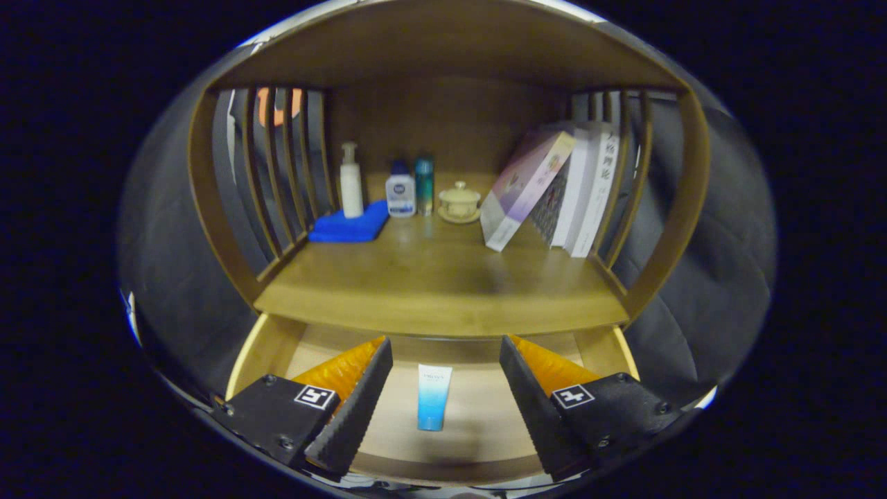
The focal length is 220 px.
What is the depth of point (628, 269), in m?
0.648
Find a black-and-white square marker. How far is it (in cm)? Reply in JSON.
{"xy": [315, 397], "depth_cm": 5.7}
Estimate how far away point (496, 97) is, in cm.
33.6
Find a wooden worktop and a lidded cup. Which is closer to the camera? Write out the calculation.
Wooden worktop: pixel (443, 277), depth ~ 29.9 cm
Lidded cup: pixel (459, 202), depth ~ 39.9 cm
Compare the depths: 29.9 < 39.9
Closer: wooden worktop
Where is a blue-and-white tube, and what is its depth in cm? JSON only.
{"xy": [433, 397], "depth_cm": 23.0}
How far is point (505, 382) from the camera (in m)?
0.254
